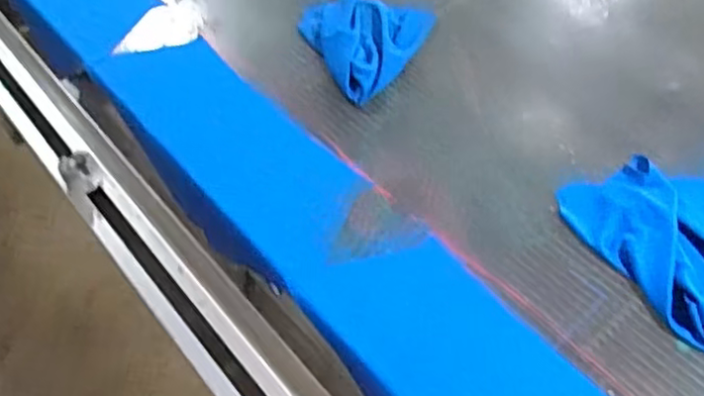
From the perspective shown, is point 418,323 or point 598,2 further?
point 598,2

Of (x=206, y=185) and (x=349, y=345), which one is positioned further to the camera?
(x=206, y=185)

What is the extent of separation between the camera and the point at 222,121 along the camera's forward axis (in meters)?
0.832

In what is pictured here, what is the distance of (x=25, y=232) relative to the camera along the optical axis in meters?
1.554

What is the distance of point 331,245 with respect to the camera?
2.296 ft

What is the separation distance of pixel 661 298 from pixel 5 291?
139.9cm

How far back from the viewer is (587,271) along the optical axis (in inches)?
25.75

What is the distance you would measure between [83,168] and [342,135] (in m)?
0.290

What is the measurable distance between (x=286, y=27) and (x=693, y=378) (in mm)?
667

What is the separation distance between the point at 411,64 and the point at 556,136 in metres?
0.208

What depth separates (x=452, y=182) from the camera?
73.2 cm

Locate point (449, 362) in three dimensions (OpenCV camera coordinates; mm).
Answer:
(91, 154, 611)

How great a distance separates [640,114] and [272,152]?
459 mm

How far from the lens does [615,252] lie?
2.171ft

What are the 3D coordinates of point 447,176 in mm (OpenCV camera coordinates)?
(107, -24, 738)

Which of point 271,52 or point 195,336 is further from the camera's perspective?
point 271,52

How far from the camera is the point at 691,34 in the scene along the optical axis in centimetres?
90.9

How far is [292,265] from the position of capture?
2.248 feet

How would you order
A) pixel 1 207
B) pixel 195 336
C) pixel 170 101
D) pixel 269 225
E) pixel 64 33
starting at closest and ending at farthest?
pixel 195 336 → pixel 269 225 → pixel 170 101 → pixel 64 33 → pixel 1 207

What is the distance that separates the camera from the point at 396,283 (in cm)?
65.9

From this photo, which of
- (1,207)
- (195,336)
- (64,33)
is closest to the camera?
(195,336)

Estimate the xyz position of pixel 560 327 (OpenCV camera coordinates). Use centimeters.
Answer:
(20.1, 12.4, 62.6)

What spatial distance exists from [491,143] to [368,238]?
193mm
